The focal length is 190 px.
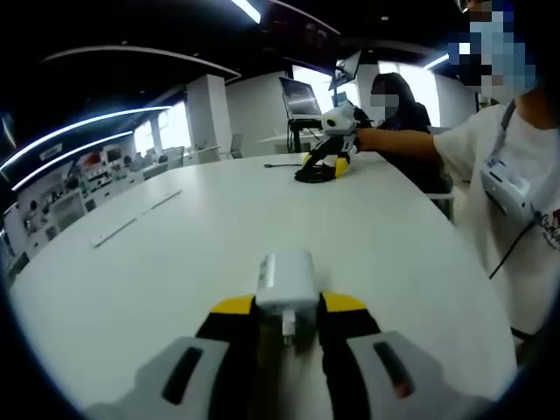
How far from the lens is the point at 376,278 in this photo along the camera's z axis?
0.129 metres

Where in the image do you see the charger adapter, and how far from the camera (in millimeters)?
(285,278), 106 millimeters

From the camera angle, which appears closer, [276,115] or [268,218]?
[268,218]

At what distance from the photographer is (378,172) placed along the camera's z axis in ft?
1.286

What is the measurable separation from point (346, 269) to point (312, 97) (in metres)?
1.049

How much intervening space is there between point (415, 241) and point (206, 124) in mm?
4477

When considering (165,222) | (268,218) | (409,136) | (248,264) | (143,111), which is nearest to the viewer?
(248,264)

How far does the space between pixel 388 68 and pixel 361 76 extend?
845 millimetres

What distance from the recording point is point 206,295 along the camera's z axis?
13.5cm

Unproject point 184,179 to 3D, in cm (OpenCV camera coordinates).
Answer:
(-37.8, -11.2, 62.0)

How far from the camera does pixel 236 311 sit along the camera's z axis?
0.274ft

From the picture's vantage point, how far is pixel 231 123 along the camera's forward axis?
4972mm

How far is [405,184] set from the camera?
1.009ft

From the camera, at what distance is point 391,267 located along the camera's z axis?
0.444ft

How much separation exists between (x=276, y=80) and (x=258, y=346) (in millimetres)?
5422

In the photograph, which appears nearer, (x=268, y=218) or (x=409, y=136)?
(x=268, y=218)

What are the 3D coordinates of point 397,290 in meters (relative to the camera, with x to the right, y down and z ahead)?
(0.087, 0.062, 0.112)

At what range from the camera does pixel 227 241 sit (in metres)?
0.208
